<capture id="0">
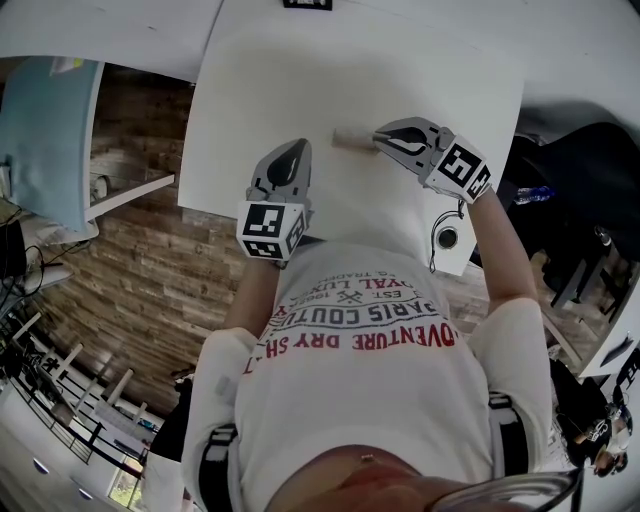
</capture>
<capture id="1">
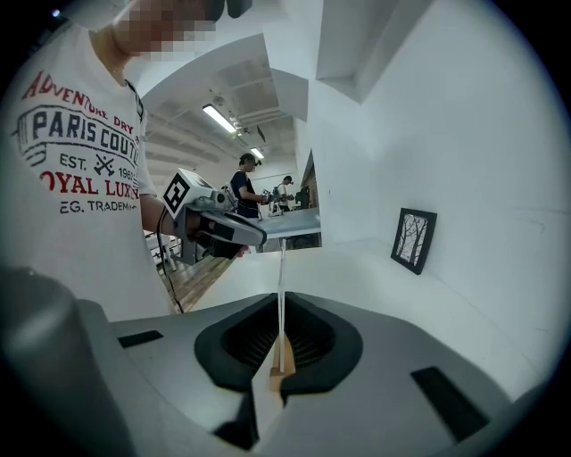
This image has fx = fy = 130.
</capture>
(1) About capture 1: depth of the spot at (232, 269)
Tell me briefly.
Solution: 0.46 metres.
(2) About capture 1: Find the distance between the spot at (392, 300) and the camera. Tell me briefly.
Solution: I'd estimate 0.22 metres.
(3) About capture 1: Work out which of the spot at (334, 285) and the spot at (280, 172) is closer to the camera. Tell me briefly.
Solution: The spot at (334, 285) is closer.
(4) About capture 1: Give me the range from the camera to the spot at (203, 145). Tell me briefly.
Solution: The camera is 3.50 metres from the spot at (203, 145).
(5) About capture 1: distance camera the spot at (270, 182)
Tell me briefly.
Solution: About 4.30 metres from the camera.
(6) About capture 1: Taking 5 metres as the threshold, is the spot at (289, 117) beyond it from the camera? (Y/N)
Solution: N
